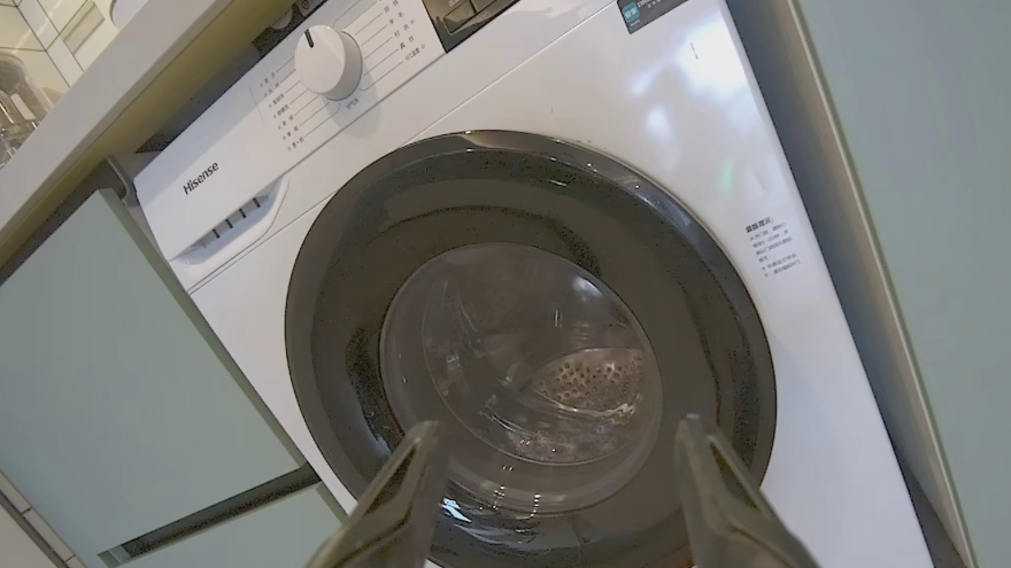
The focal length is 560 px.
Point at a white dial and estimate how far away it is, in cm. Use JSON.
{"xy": [329, 61], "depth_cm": 46.8}
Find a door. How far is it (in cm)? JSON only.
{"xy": [530, 363], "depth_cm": 57.6}
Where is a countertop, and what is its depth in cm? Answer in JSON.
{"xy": [87, 126], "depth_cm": 51.6}
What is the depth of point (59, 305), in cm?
65.3
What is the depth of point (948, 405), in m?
0.492
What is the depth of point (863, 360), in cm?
51.8
